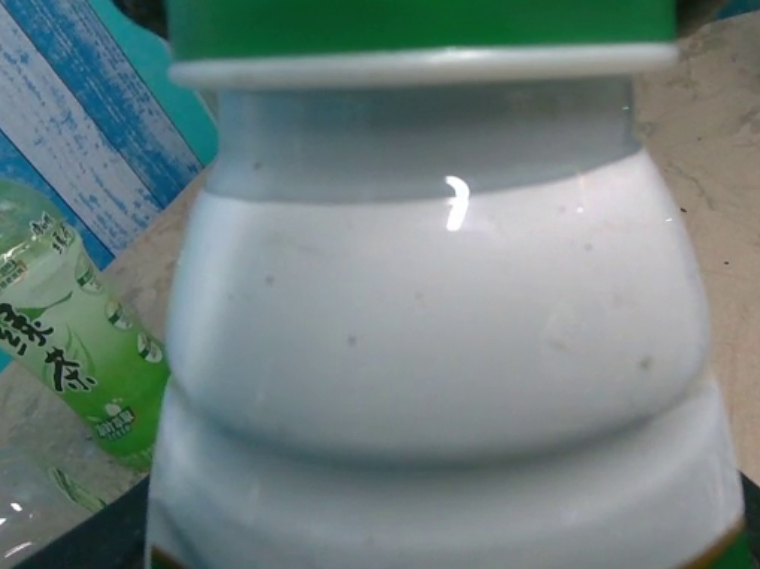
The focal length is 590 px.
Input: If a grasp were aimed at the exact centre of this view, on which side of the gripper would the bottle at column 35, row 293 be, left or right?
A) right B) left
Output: B
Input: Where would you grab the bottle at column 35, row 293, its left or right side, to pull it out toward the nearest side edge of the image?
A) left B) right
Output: A
